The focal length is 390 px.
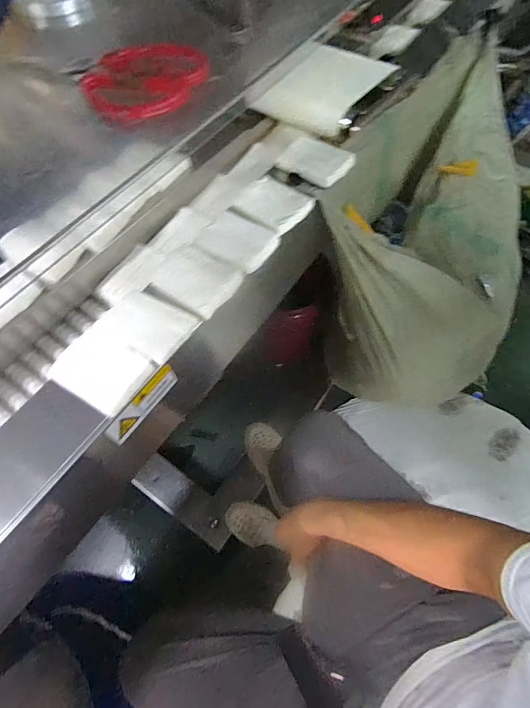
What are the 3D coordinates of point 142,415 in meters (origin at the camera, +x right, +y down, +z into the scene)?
(-0.149, 0.075, 0.471)

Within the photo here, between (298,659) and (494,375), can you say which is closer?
(298,659)

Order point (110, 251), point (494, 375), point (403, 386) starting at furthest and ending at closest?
1. point (494, 375)
2. point (403, 386)
3. point (110, 251)

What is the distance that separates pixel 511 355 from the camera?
1629 mm

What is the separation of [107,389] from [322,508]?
1.166 feet

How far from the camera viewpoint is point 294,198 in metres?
0.558

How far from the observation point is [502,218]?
3.223 ft

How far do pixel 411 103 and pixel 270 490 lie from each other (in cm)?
95.7

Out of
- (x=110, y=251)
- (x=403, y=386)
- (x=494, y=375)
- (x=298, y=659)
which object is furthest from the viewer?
(x=494, y=375)

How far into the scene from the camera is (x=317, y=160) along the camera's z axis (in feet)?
1.917

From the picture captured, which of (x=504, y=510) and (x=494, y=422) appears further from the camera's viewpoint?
(x=494, y=422)

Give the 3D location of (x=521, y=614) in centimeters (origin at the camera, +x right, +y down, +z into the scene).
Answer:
(22.7, 22.9, 34.2)

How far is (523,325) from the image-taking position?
1633mm

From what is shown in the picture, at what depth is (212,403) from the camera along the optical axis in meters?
1.336

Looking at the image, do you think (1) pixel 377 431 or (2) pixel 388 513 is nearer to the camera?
(2) pixel 388 513

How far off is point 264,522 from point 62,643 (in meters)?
0.492

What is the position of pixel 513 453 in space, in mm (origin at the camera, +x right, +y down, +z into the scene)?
(805, 320, 1255)

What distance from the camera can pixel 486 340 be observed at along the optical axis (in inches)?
39.68

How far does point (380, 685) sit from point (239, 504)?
2.026 ft

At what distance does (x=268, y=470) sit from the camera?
1077 millimetres

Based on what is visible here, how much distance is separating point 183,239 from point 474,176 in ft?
2.490

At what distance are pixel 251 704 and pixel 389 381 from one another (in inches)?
27.80

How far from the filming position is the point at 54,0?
41.2 cm
